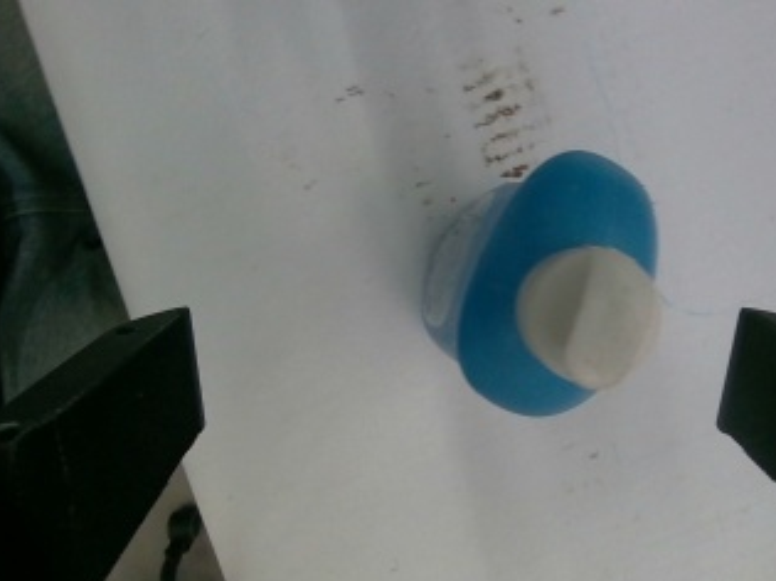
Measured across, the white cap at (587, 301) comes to 0.03 m.
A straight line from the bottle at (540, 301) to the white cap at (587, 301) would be 0.01 m long.
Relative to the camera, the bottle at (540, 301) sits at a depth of 0.12 m.
